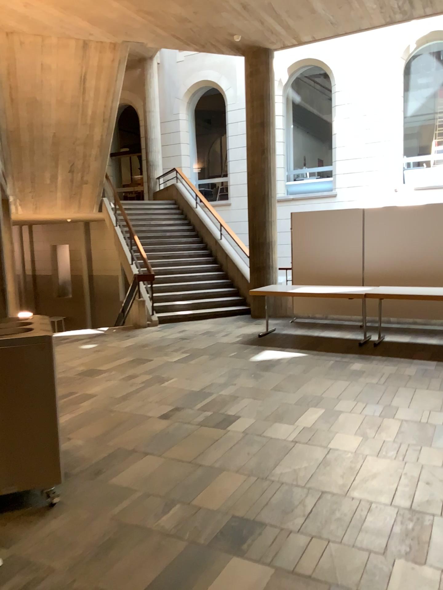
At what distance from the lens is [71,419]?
13.6 feet

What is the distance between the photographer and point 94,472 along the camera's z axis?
320 centimetres

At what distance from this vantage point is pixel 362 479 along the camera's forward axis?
3.01 m

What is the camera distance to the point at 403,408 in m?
4.14

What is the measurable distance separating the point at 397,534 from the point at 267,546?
2.15 ft

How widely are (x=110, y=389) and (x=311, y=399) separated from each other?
78.5 inches

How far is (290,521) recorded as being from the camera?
2.60 m

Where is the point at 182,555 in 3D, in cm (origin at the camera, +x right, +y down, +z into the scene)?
(-18, 128, 234)

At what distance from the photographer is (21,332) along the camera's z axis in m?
3.01

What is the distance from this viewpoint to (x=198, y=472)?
317cm

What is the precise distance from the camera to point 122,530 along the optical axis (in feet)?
8.39

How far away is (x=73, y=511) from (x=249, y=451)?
1.25 meters

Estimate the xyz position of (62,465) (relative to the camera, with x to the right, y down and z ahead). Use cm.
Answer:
(-107, 120, 331)

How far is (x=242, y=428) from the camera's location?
12.6ft

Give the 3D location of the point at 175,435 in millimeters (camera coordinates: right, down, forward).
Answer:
(-347, 1132, 3764)
